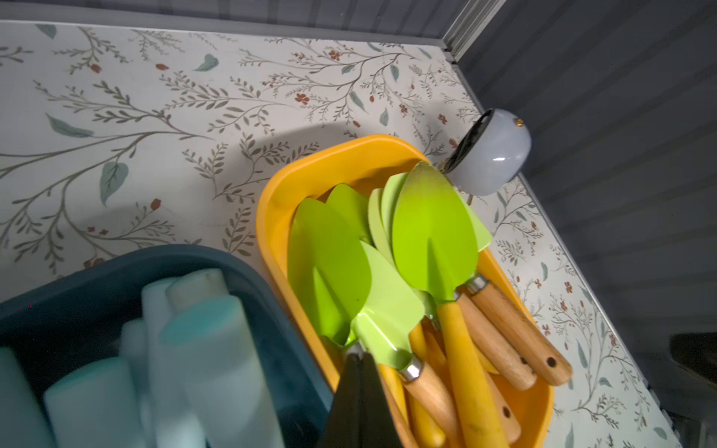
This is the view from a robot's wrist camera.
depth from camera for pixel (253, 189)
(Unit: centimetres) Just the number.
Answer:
21.9
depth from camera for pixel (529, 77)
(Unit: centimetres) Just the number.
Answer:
43.6
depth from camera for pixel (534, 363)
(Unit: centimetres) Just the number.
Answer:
18.6
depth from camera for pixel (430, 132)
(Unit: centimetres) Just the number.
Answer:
35.1
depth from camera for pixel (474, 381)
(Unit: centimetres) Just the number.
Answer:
16.4
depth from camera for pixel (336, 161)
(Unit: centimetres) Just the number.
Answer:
19.8
